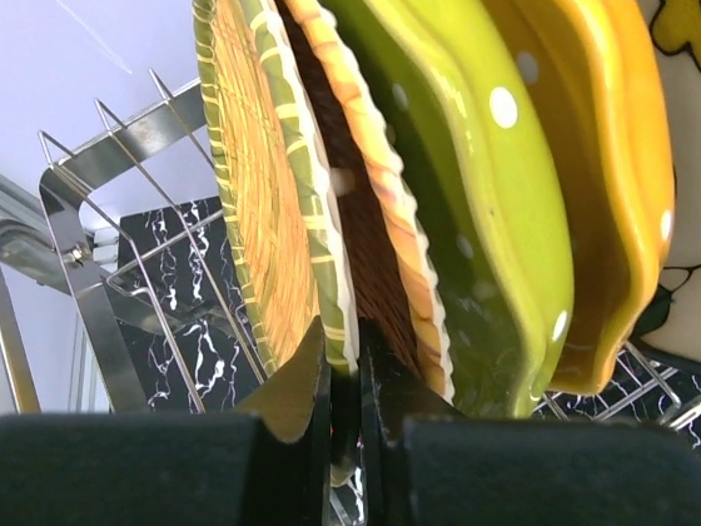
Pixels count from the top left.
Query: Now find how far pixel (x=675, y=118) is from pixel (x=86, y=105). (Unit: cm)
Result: Straight line: 53.1 cm.
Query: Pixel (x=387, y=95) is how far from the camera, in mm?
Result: The depth is 95 mm.
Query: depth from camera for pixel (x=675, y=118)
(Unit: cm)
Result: 12.3 cm.
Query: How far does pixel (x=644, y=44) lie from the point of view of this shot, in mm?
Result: About 88 mm from the camera.
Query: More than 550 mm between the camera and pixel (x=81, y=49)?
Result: no
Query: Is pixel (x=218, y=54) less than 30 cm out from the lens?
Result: yes
